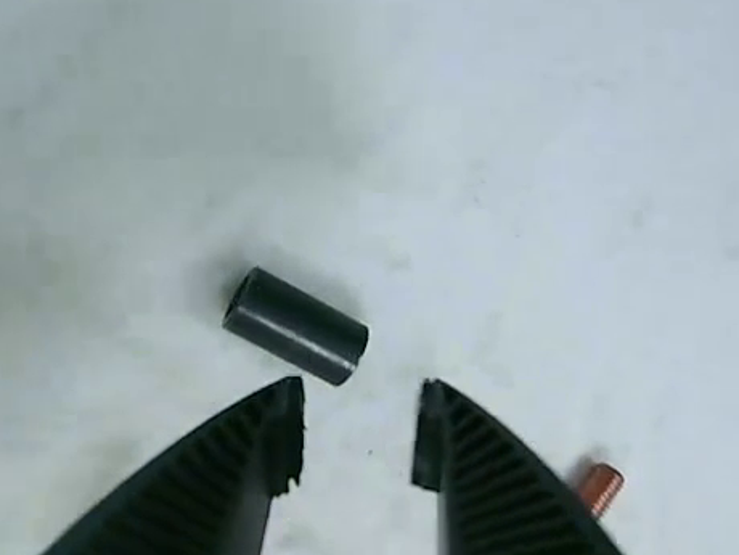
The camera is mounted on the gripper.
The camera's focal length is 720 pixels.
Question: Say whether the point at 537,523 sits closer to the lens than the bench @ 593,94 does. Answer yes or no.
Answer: Yes

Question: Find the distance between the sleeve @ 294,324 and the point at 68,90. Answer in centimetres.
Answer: About 7.8 cm

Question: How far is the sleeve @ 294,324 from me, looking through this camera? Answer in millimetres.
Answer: About 174 mm

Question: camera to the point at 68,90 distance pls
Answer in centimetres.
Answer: About 17.5 cm

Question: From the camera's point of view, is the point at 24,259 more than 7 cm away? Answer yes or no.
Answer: Yes

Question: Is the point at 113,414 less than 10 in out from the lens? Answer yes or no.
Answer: Yes

